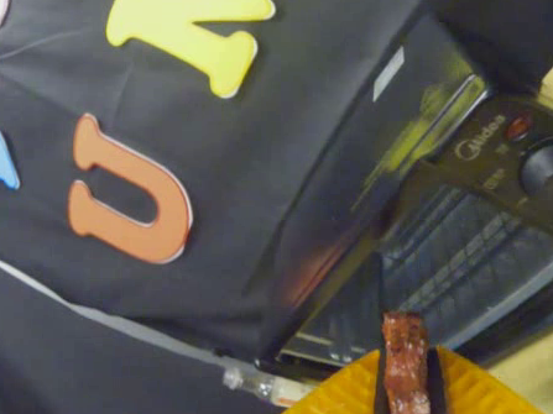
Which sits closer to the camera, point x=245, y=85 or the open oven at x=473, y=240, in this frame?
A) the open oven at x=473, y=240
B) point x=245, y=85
A) the open oven at x=473, y=240

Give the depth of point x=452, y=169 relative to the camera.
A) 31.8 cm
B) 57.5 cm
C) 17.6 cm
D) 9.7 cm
C) 17.6 cm

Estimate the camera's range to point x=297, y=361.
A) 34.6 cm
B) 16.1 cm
A) 34.6 cm

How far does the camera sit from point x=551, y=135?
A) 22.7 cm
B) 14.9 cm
B) 14.9 cm

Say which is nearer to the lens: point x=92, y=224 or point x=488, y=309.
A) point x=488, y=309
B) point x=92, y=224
A) point x=488, y=309

